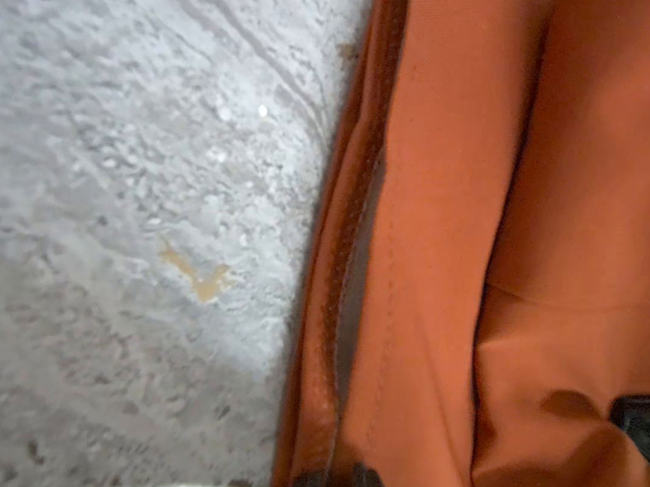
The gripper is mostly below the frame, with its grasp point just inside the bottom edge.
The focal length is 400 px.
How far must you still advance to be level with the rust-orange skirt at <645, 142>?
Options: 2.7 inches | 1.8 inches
1.8 inches
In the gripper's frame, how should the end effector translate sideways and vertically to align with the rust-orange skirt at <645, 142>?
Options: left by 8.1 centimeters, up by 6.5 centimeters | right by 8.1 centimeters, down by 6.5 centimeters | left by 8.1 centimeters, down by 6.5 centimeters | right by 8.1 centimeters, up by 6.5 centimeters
right by 8.1 centimeters, up by 6.5 centimeters
